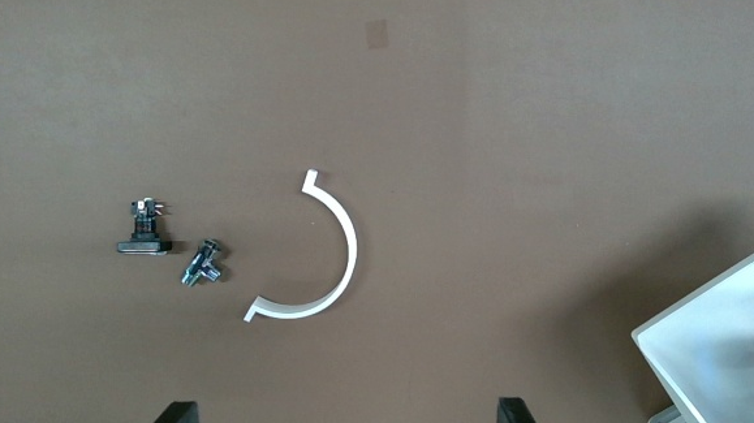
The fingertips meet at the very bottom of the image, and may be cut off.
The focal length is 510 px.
Along the gripper's pointing direction, would the drawer at pixel (731, 358) lie beyond a 40 cm advance? Answer yes or no.
no

Right or left: which way to slide the gripper toward the drawer at pixel (731, 358)?
right

